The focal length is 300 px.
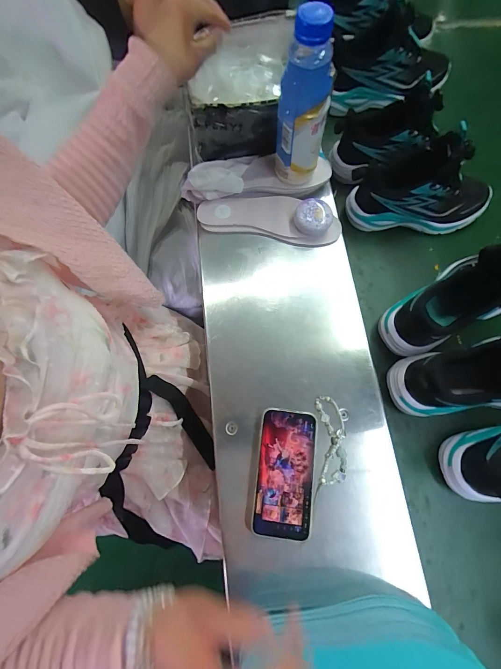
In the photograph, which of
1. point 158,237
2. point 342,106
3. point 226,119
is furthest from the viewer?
point 158,237

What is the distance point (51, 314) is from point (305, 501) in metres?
0.345

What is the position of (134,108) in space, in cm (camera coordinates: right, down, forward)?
(-13.8, -26.9, 36.0)

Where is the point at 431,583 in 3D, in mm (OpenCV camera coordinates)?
(225, 309, 375)

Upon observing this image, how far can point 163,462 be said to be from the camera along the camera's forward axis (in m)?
0.459

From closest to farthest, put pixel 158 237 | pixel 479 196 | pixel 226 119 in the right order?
pixel 226 119 < pixel 479 196 < pixel 158 237

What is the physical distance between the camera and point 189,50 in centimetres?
35.3

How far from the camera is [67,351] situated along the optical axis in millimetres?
235

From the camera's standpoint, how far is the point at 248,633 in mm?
209

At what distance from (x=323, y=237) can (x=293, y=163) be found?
117mm

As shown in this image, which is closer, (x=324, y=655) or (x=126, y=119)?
(x=324, y=655)

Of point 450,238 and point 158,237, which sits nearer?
point 450,238

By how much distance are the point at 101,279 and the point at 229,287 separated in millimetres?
296

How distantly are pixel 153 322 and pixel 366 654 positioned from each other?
1.536ft

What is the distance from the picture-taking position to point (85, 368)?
25.6 cm

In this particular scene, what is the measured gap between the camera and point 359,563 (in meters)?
0.367

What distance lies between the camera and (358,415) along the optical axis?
0.412m

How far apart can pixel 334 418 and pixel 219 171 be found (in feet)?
1.356

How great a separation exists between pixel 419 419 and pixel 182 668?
1.254 ft

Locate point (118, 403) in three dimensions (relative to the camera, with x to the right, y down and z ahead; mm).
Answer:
(-113, 59, 259)

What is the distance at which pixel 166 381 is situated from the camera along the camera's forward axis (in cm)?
45.4

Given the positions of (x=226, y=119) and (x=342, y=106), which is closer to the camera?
(x=226, y=119)

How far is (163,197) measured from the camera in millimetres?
850
